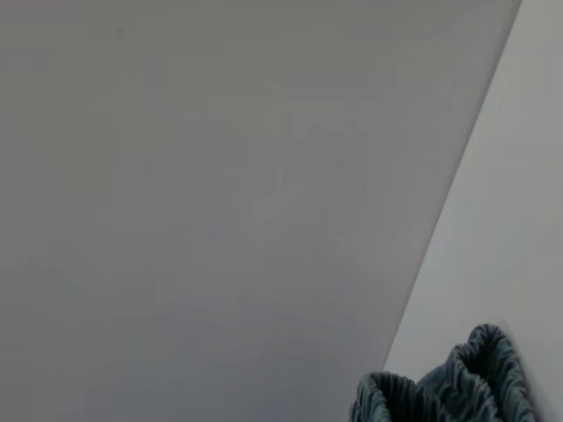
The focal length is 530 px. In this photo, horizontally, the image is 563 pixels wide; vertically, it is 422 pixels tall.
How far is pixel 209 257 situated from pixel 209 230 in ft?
0.075

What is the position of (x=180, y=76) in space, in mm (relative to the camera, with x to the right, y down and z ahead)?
(-75, -96, 377)

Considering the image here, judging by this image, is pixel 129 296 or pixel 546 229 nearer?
pixel 546 229

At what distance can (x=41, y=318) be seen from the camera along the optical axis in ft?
1.405

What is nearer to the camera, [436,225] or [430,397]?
[430,397]

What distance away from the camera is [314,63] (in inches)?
15.15

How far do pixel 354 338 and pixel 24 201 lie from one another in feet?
0.930

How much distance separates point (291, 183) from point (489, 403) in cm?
20.8

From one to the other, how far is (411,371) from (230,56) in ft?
0.876

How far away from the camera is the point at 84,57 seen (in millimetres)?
368

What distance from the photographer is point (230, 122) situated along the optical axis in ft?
1.281

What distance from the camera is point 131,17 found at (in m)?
0.361

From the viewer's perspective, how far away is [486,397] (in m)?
0.275

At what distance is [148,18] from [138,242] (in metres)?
0.164

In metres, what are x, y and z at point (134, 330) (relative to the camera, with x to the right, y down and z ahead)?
(-0.125, 0.096, 0.439)

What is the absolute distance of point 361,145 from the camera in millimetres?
408

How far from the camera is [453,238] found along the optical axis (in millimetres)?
389

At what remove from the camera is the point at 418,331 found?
1.342ft

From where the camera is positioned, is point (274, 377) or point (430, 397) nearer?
point (430, 397)

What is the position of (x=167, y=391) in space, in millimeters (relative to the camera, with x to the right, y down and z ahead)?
(-102, 152, 458)

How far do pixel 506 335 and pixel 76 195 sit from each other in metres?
0.303
